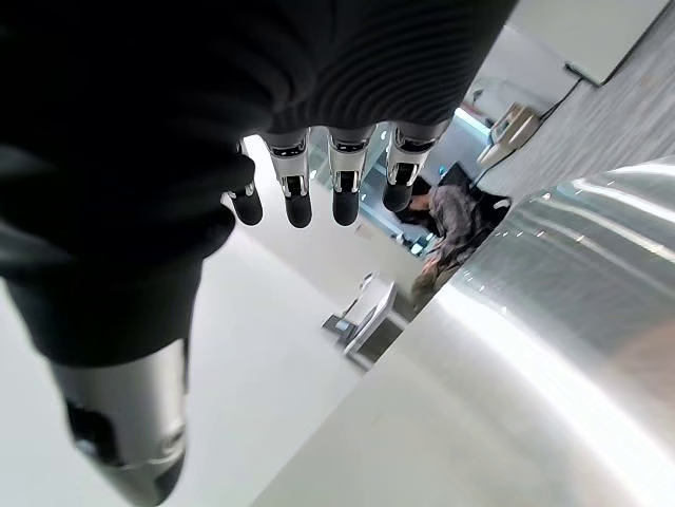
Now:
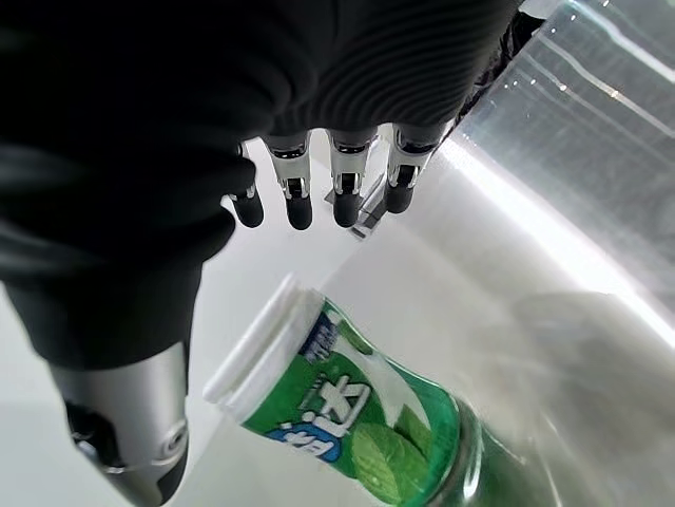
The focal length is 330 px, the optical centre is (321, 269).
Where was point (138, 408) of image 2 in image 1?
on the gripper
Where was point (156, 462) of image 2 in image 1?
on the gripper
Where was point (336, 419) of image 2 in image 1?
out of view
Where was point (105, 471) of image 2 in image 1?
on the gripper
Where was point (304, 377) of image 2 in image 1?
out of view
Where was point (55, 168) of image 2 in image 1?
on the gripper
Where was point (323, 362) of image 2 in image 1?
out of view
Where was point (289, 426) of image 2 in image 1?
out of view
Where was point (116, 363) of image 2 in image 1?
on the gripper
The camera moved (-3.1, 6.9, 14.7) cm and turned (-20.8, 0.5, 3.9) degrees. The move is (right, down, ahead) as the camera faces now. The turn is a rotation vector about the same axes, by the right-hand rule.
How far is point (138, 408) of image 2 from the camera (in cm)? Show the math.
In image 1: it moves with the camera, so can't triangulate
Depth by eye: about 6.2 cm
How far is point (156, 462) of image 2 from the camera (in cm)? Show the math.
In image 1: it moves with the camera, so can't triangulate
Depth by eye: about 6.6 cm
